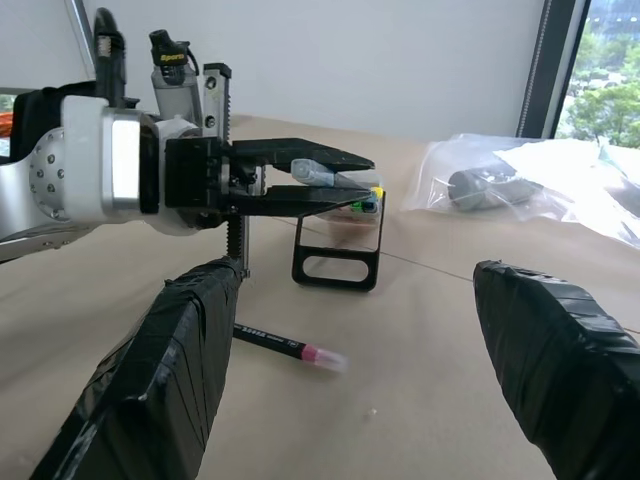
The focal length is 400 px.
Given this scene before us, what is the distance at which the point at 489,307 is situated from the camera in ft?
0.304

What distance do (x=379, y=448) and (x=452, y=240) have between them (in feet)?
0.792

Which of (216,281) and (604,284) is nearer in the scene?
(216,281)

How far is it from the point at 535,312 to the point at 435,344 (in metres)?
0.223

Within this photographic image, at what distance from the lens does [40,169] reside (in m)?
0.219

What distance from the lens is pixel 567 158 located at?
0.454 meters

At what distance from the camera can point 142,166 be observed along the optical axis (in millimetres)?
161

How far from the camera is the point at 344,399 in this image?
0.810 ft

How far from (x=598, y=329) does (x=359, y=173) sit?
175 millimetres

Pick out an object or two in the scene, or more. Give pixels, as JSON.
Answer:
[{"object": "black wire pen holder", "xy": [338, 250]}]

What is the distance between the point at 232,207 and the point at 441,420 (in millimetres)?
174

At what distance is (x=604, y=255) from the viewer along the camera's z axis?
366mm

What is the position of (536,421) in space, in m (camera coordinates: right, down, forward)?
(0.041, 0.035, 0.072)

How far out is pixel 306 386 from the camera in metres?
0.256

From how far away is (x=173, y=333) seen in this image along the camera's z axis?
6.4 centimetres

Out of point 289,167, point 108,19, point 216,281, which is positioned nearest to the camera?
point 216,281

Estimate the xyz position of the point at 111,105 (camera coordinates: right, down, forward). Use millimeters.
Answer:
(-85, -55, 163)

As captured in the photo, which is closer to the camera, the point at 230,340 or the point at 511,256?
the point at 230,340
